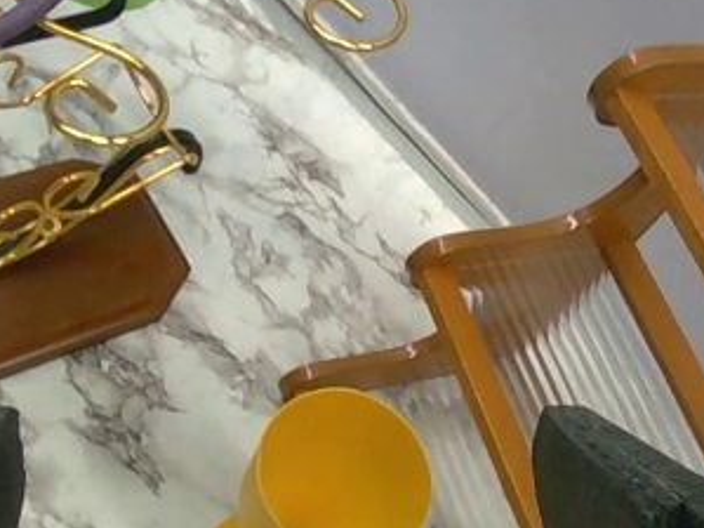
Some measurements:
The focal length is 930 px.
At what distance from the camera does the point at column 41, row 449 appear?
(A) 284.5 cm
(B) 54.2 cm
(C) 94.1 cm
(D) 163.7 cm
B
At what distance from the camera does the point at column 300, row 192 appear?
(A) 250.2 cm
(B) 71.1 cm
(C) 133.4 cm
(D) 37.9 cm
B
At what distance from the camera does the point at column 168, row 368 appear?
(A) 29.1 cm
(B) 59.6 cm
B
At what distance from the camera does the point at column 672, row 470 appear?
(A) 48.6 cm
(B) 23.2 cm
(C) 11.1 cm
C
